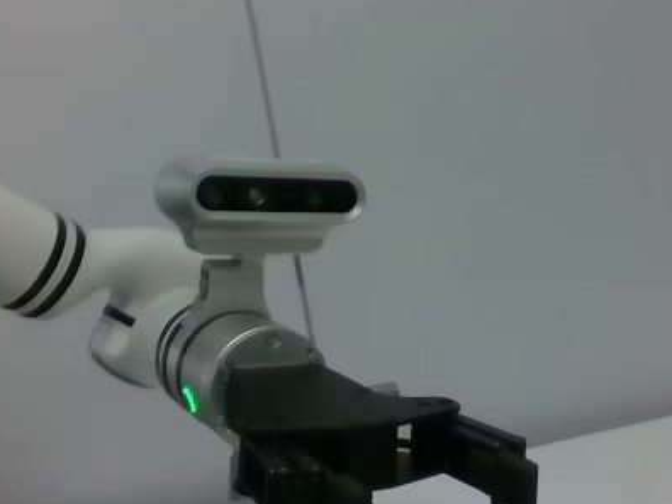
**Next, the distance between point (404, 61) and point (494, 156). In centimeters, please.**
About 11 centimeters

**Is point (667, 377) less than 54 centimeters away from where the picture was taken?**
No

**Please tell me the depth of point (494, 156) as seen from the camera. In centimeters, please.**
About 83 centimeters

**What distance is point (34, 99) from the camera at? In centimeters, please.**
About 77 centimeters

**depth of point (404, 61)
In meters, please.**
About 0.81 meters

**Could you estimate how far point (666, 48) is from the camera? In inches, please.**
About 33 inches

